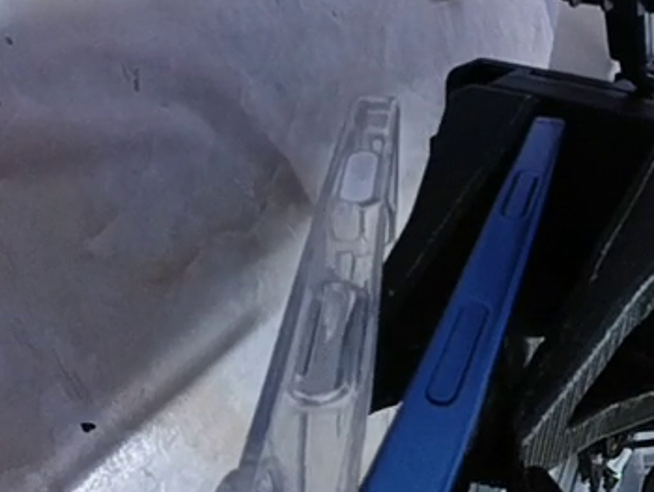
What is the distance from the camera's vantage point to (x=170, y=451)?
15.3 centimetres

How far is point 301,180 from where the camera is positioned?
21.3 cm

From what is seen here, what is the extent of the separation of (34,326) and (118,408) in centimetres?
2.8

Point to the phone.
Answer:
(454, 375)

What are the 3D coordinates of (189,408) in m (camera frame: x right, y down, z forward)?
(-0.034, 0.041, 0.160)

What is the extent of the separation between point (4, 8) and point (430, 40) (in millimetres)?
238

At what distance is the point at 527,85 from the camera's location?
0.494ft

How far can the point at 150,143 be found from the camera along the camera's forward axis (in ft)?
0.518

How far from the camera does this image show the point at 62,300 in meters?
0.133

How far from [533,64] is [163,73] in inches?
16.11

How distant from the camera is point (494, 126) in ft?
0.455

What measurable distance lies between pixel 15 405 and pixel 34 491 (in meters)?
0.018

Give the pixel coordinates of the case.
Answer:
(333, 281)

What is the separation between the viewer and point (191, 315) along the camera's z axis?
165mm

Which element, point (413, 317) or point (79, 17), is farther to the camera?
point (79, 17)

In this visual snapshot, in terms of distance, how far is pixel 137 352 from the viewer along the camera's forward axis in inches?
5.85

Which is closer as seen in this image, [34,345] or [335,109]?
[34,345]

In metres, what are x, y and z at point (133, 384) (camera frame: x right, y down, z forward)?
(-0.045, 0.032, 0.147)

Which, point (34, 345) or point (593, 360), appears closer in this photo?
point (593, 360)
